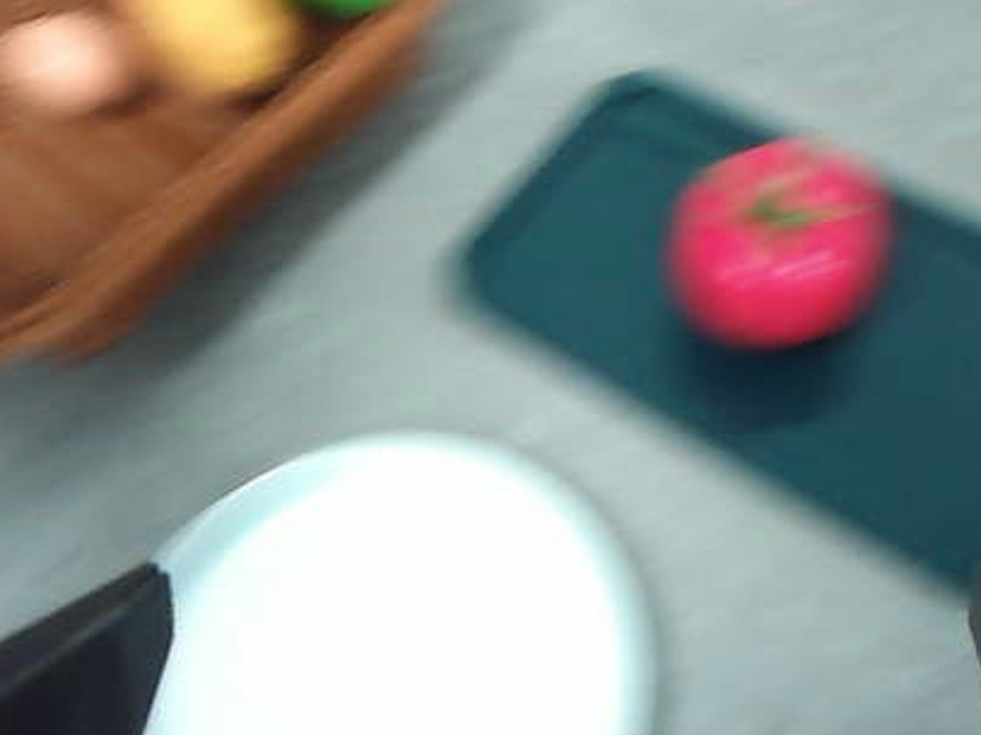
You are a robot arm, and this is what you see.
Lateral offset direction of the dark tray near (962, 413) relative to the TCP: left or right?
right
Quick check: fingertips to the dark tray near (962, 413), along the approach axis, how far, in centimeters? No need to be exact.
29 cm
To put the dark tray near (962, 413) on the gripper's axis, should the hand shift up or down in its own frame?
down
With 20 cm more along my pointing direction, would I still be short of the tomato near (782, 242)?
yep
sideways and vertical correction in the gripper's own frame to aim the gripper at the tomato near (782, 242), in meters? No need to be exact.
0.08 m right, 0.04 m down
